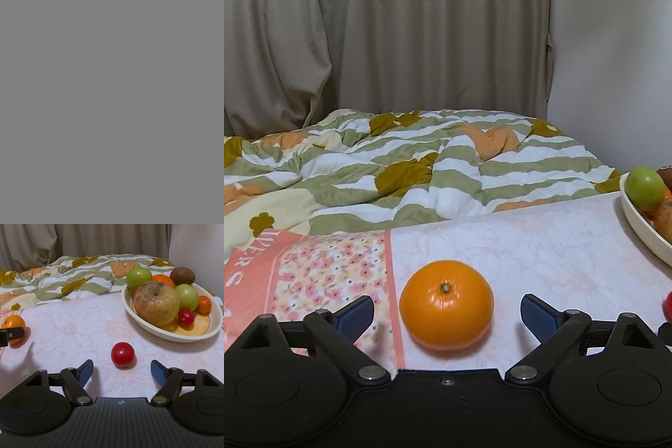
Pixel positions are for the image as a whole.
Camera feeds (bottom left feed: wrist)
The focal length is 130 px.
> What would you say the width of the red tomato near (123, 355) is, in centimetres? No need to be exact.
The red tomato near (123, 355) is roughly 3cm across.
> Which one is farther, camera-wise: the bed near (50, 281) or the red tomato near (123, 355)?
Between the bed near (50, 281) and the red tomato near (123, 355), the greater distance from the camera belongs to the bed.
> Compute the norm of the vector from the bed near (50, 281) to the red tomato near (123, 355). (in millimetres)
The bed near (50, 281) and the red tomato near (123, 355) are 814mm apart.
